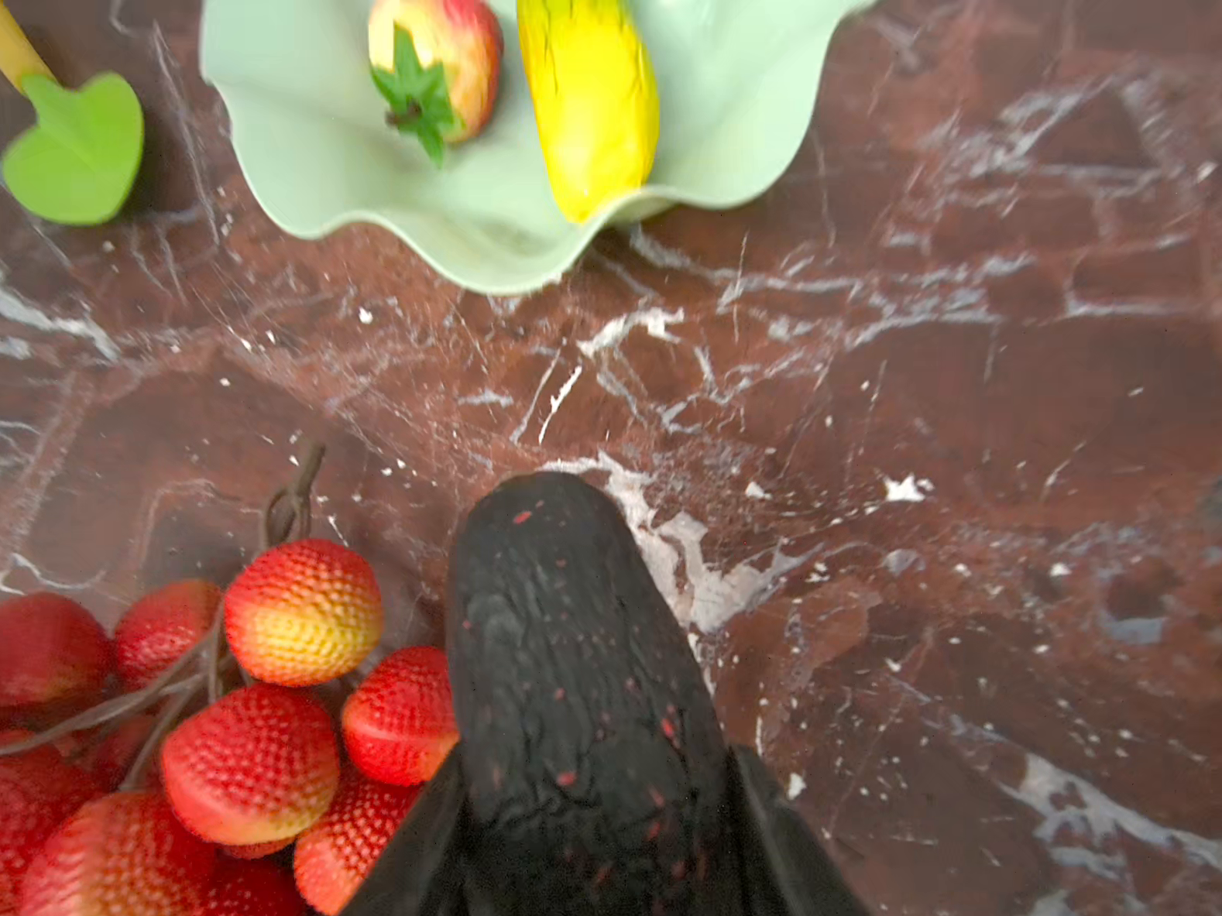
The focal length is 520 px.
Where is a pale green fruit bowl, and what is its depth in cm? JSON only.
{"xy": [330, 169], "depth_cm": 18.3}
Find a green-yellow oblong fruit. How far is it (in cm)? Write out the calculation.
Pixel: (588, 66)
Edges: (535, 114), (656, 88)
Size in the image = sqrt((656 - 535)^2 + (114 - 88)^2) = 124 px
Real size: about 4.3 cm
Distance = focal length * real size / size in the image = 520 * 4.3 / 124 = 18.0 cm
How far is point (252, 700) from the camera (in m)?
0.132
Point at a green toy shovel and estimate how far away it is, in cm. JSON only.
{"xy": [71, 162], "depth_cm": 25.6}
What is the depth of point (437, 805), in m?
0.076
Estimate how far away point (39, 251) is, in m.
0.250
